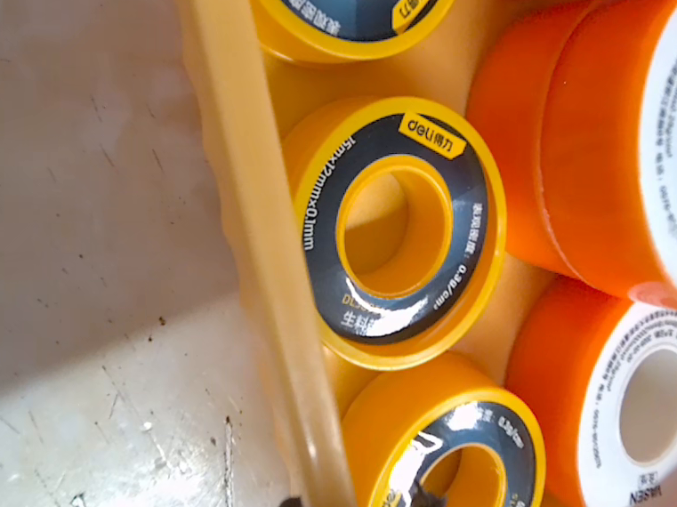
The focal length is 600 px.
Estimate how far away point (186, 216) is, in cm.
12.3
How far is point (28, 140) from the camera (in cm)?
10.8
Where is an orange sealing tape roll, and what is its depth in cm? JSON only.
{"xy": [627, 374], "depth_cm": 15.7}
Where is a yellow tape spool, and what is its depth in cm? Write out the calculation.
Pixel: (390, 165)
Edges: (376, 99), (432, 357)
Size in pixels = √((432 - 376)² + (357 - 99)²) = 264 px
True size ≈ 5.4 cm
Depth = focal length × true size / size in pixels = 600 × 5.4 / 264 = 12.3 cm
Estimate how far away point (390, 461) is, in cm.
13.2
